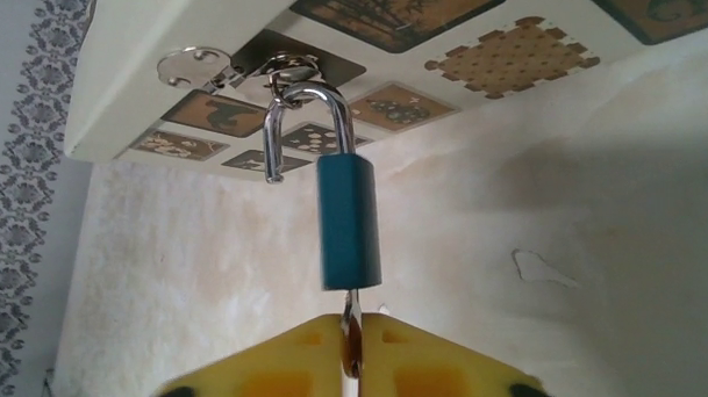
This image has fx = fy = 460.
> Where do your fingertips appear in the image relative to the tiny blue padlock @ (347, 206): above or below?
Below.
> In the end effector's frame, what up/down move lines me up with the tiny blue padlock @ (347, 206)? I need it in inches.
Up by 1.0 inches.
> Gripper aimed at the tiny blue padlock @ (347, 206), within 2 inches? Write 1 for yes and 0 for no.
1
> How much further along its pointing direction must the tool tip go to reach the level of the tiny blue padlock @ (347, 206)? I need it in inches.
Approximately 0.4 inches.
